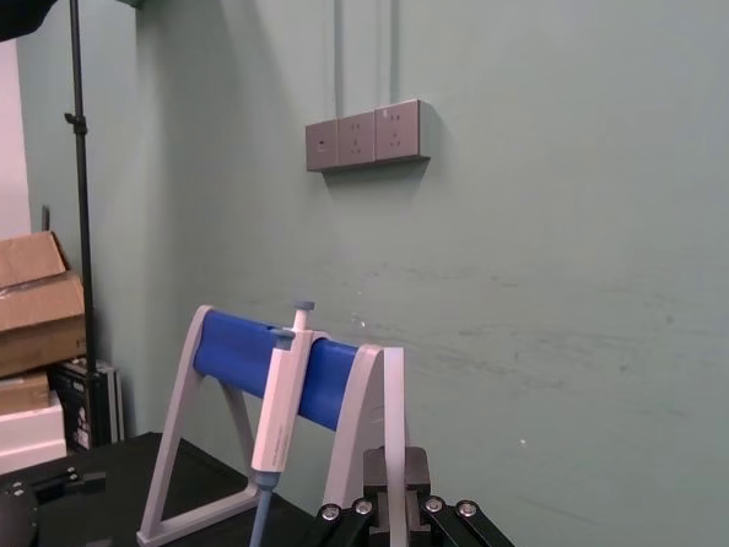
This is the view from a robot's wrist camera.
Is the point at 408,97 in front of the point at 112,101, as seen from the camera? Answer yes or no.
Yes.
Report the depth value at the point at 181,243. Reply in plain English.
Close to 133.4 centimeters.
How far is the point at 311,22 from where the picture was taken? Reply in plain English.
Close to 95.1 centimeters.
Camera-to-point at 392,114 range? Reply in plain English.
Its depth is about 78.4 centimeters.
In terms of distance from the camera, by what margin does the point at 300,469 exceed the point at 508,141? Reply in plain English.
It's 32.8 centimeters deeper.
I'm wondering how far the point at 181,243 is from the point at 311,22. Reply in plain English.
Approximately 68.8 centimeters.
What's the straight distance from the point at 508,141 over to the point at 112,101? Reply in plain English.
Close to 140.4 centimeters.
